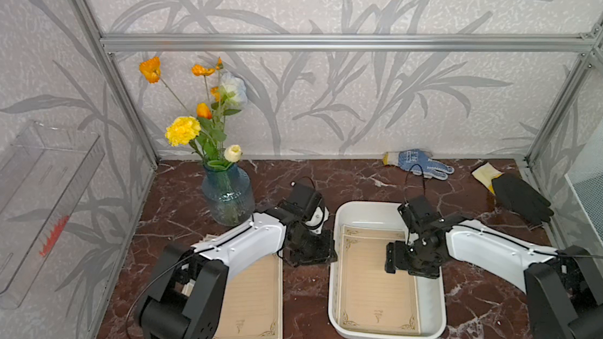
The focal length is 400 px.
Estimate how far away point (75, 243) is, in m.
0.904
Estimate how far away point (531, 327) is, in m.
0.533
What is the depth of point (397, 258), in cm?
85.6
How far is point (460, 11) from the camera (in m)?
0.931
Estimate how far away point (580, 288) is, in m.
0.538
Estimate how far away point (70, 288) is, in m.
0.890
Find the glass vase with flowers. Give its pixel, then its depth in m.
(229, 196), 0.998 m
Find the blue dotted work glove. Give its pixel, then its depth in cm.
(411, 160), 120.3 cm
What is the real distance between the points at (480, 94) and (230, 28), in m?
0.685
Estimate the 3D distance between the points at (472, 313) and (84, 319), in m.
0.904
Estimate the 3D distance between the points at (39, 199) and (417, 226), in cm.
74.8
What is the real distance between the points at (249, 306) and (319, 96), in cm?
58.8
